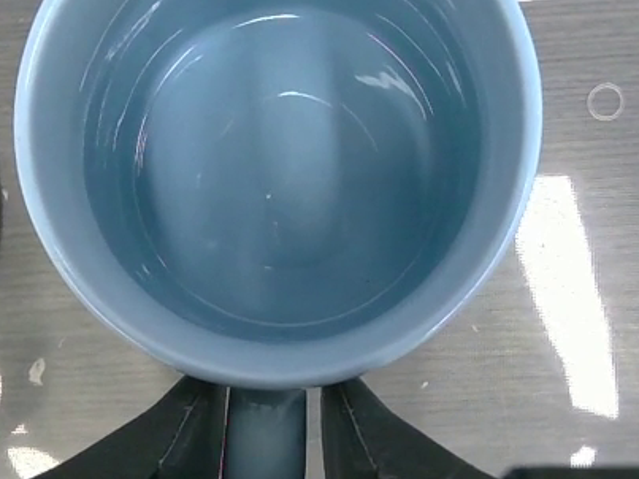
camera-to-spot at pixel (64, 371) distance - 7.5 inches
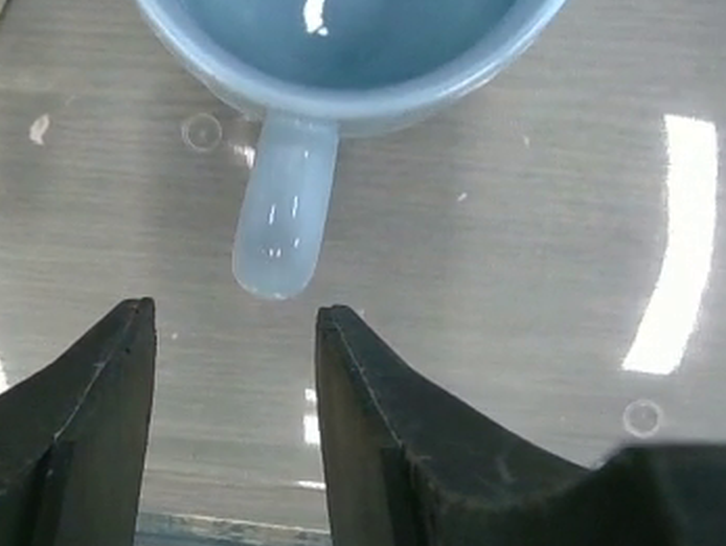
camera-to-spot at pixel (55, 143) distance - 9.0 inches
